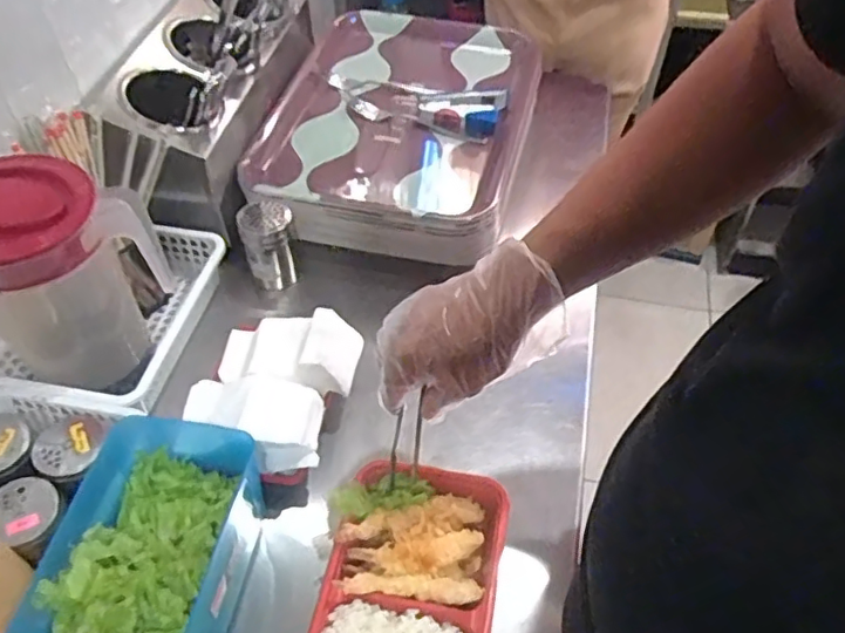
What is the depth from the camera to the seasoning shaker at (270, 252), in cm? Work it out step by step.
Edges: (262, 200), (270, 292)
Physical size across the view ≈ 11.0 cm
Apparent size = √((270 - 262)² + (292 - 200)²) = 92 px
Focal length ≈ 680 px
Distance = focal length × physical size / apparent size = 680 × 11.0 / 92 = 81.3 cm
